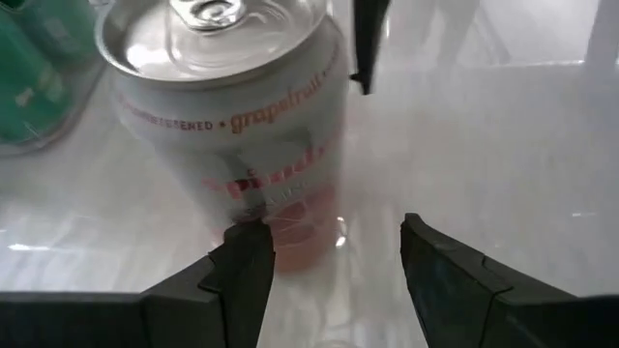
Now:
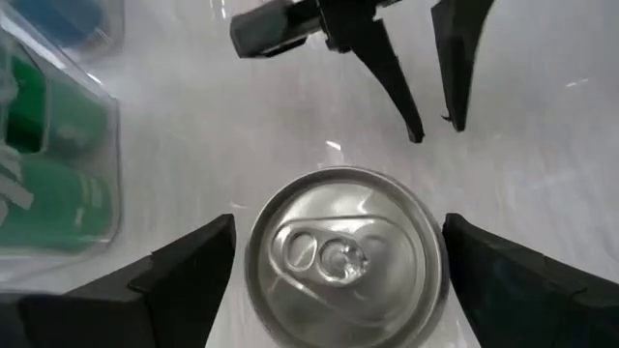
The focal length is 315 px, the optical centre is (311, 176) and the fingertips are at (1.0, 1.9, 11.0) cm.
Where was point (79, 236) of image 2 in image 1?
[20, 119]
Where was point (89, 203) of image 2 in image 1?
[43, 91]
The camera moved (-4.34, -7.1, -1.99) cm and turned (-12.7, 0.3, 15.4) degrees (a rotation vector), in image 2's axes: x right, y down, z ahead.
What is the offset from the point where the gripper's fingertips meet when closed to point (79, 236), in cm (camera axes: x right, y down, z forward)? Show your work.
In image 1: (20, 119)
Lens distortion: small
Corrected for the turn = (20, 119) rotated by (12.7, -0.3, -15.4) degrees = (-9, 129)
Disparity in y = 129 − 236 = -107 px
Pixels from centre = 129 − 176 = -47 px
Depth = (focal length × move down − pixels from centre × move ahead) ÷ disparity = (315 × (-7.1) − (-47) × (-1.99)) ÷ (-107) = (-2236.5 − 93.53) ÷ (-107) = -2330.03 ÷ (-107) = 21.8 cm
Right of the camera ≈ -16.3 cm
Down from the camera ≈ 4.2 cm
Offset = (right, down, depth) − fingertips = (-16.3, 4.2, 21.8) − (1.0, 1.9, 11.0) = (-17.3, 2.3, 10.8) cm
Between the fingers? no
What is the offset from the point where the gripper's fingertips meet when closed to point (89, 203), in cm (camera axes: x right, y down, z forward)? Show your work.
In image 1: (43, 91)
Lens distortion: small
Corrected for the turn = (43, 91) rotated by (12.7, -0.3, -15.4) degrees = (0, 93)
Disparity in y = 93 − 203 = -110 px
Pixels from centre = 93 − 176 = -83 px
Depth = (focal length × move down − pixels from centre × move ahead) ÷ disparity = (315 × (-7.1) − (-83) × (-1.99)) ÷ (-110) = (-2236.5 − 165.17) ÷ (-110) = -2401.67 ÷ (-110) = 21.8 cm
Right of the camera ≈ -15.6 cm
Down from the camera ≈ 1.9 cm
Offset = (right, down, depth) − fingertips = (-15.6, 1.9, 21.8) − (1.0, 1.9, 11.0) = (-16.6, 0.0, 10.8) cm
Between the fingers? no
